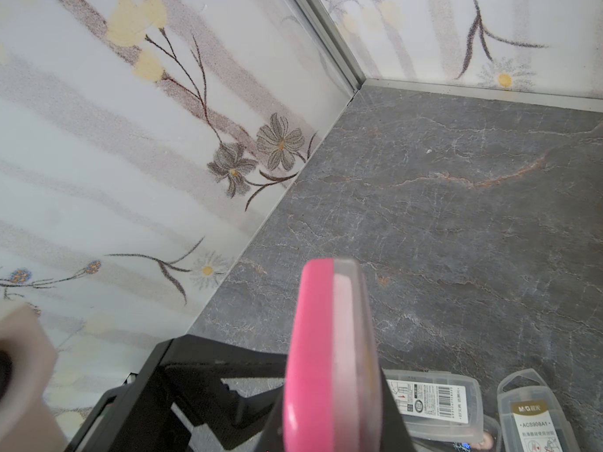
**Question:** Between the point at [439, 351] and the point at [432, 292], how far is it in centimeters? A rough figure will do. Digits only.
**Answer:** 6

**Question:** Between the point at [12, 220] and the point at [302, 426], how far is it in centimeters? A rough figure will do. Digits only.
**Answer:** 58

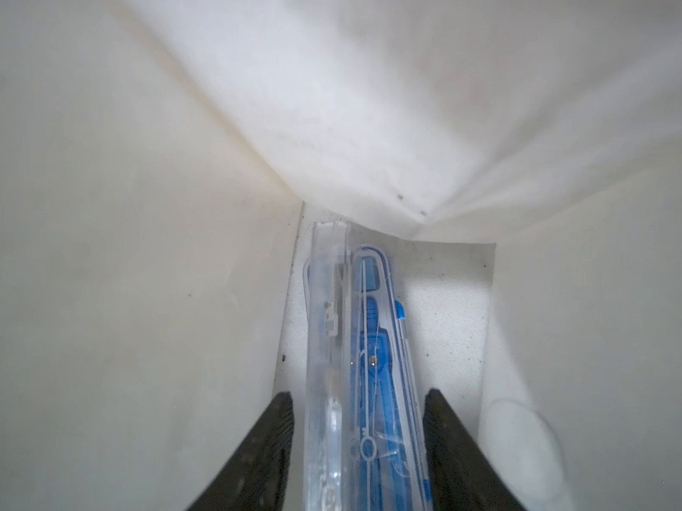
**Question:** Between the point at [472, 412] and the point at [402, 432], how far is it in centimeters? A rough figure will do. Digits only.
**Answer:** 4

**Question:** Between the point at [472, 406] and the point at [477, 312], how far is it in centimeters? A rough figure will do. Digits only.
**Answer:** 5

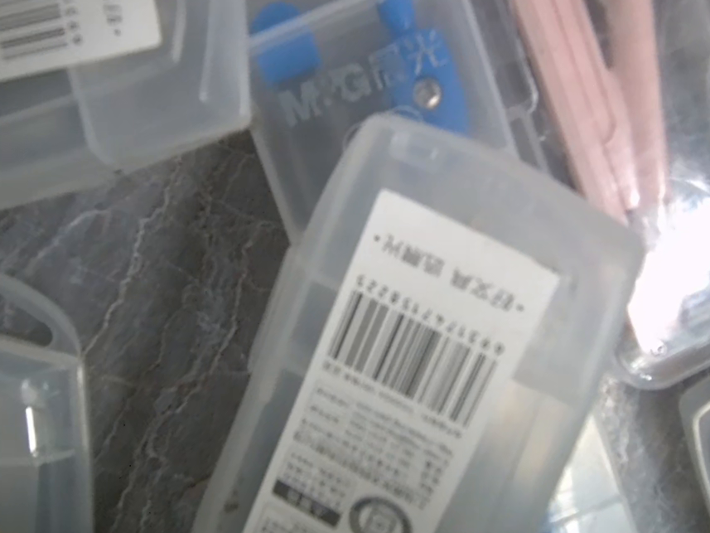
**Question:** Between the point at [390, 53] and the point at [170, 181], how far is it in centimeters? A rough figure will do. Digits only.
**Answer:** 5

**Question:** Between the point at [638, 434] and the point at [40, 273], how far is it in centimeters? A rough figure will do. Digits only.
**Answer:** 12

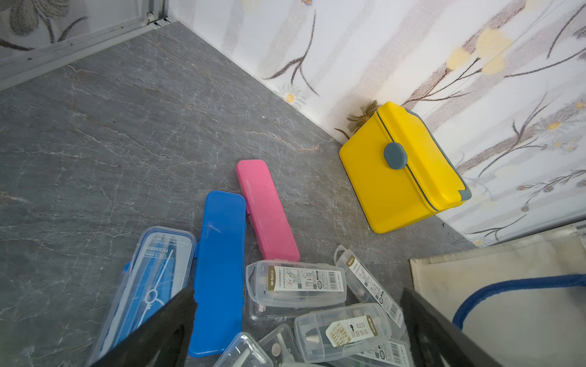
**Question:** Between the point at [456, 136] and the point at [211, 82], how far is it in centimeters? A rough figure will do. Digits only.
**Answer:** 56

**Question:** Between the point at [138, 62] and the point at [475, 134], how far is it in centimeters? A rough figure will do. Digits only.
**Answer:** 69

